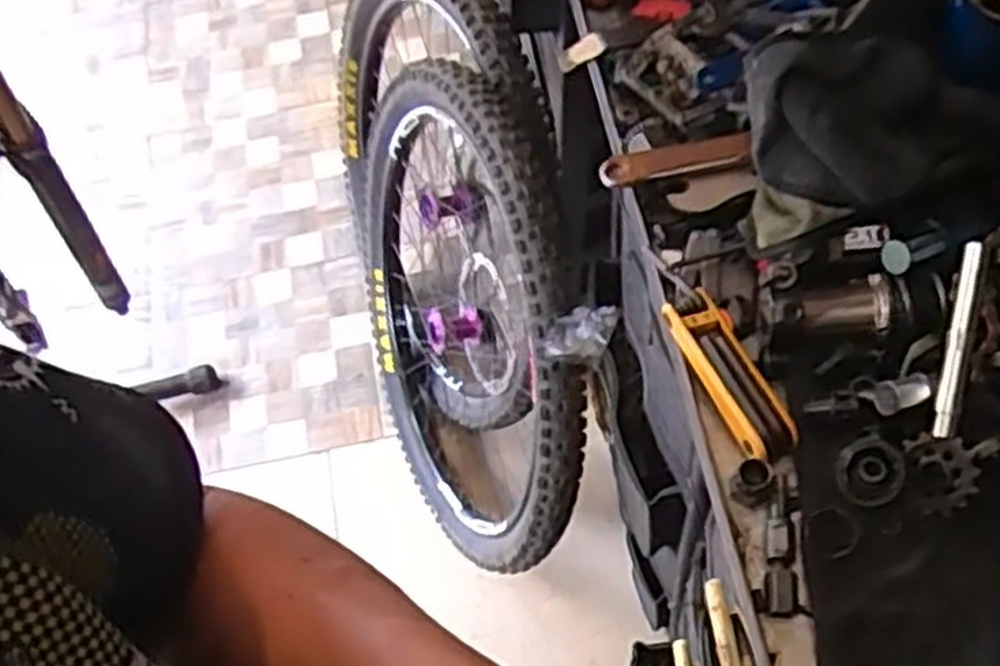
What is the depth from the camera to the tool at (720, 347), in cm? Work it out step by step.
Edge pixels: (661, 256), (785, 455)
Physical size across the view ≈ 16.7 cm
Size in the image = sqrt((785 - 661)^2 + (455 - 256)^2) = 234 px
Focal length ≈ 930 px
Depth = focal length * physical size / size in the image = 930 * 16.7 / 234 = 66.4 cm
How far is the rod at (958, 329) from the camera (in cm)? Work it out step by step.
Edge pixels: (976, 240), (941, 441)
Physical size across the view ≈ 13.5 cm
Size in the image = sqrt((976 - 941)^2 + (441 - 240)^2) = 204 px
Depth = focal length * physical size / size in the image = 930 * 13.5 / 204 = 61.5 cm
